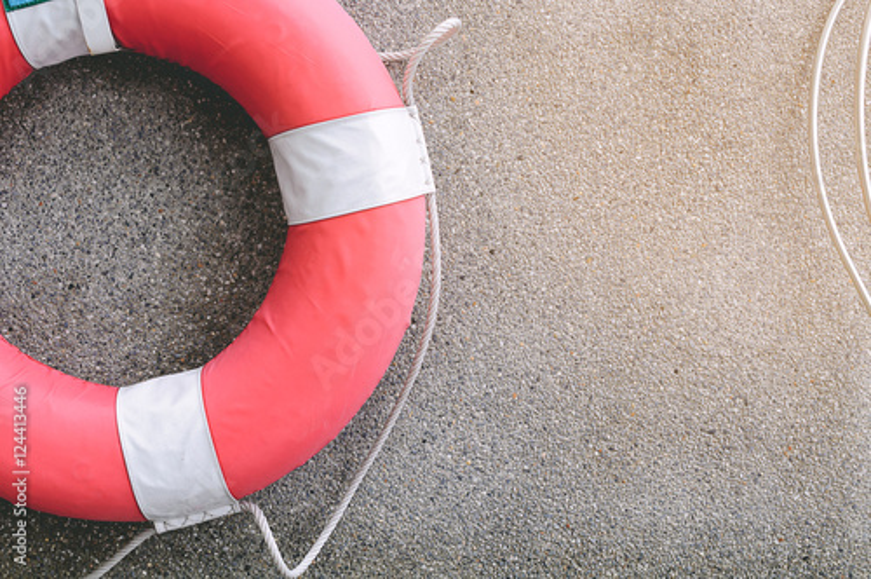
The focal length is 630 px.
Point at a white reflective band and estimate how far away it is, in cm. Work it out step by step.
Position in the image: (351, 164)
Edges: (279, 180), (425, 147)
Size in the image = √((425 - 279)² + (180 - 147)²) = 150 px
Actual size ≈ 17.5 cm
Distance = focal length · actual size / size in the image = 630 · 17.5 / 150 = 73.5 cm
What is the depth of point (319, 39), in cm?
72.3
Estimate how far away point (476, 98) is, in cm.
91.9
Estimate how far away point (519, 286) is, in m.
0.930
